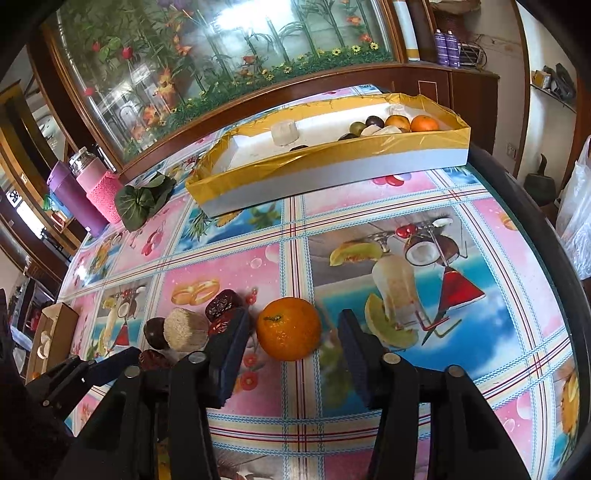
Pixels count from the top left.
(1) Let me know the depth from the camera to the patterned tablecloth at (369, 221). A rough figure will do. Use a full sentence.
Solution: In camera coordinates, the patterned tablecloth at (369, 221) has a depth of 167 millimeters.
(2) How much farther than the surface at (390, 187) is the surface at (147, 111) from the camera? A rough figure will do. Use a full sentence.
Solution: The depth gap between the surface at (390, 187) and the farther surface at (147, 111) is 726 millimeters.
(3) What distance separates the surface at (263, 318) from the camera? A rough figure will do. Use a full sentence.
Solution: The distance between the lens and the surface at (263, 318) is 115 millimeters.
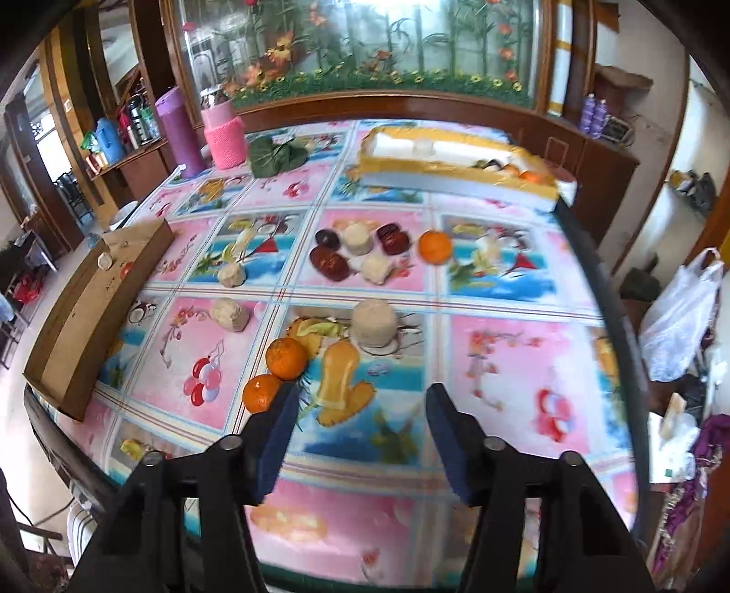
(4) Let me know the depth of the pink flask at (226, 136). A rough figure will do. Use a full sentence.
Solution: In camera coordinates, the pink flask at (226, 136) has a depth of 425 millimeters.
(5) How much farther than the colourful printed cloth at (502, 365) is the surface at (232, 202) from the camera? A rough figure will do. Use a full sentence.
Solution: The depth gap between the colourful printed cloth at (502, 365) and the farther surface at (232, 202) is 181 millimeters.
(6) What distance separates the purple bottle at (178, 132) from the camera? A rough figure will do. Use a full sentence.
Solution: The distance between the lens and the purple bottle at (178, 132) is 410 millimeters.
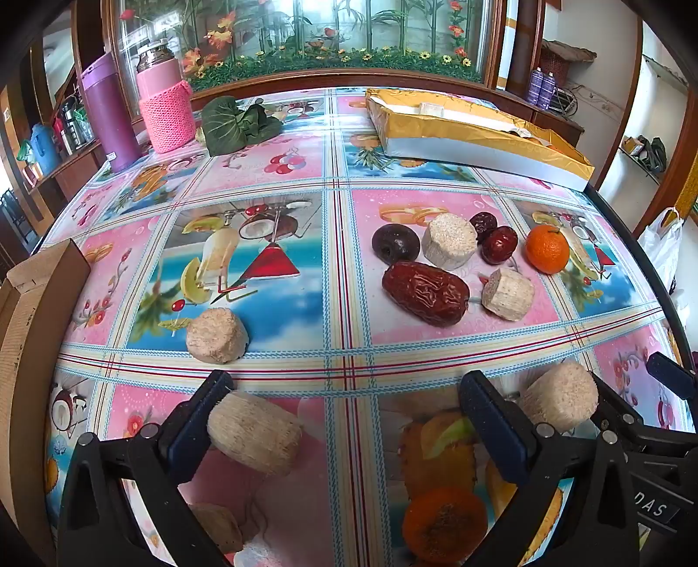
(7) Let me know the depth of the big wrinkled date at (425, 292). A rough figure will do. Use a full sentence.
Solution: In camera coordinates, the big wrinkled date at (425, 292) has a depth of 119 millimeters.
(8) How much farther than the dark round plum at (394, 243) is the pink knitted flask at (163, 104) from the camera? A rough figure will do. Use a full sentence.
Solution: The depth gap between the dark round plum at (394, 243) and the farther pink knitted flask at (163, 104) is 96 millimeters.
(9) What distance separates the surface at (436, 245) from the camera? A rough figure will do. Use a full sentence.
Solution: The distance between the lens and the surface at (436, 245) is 143 millimeters.
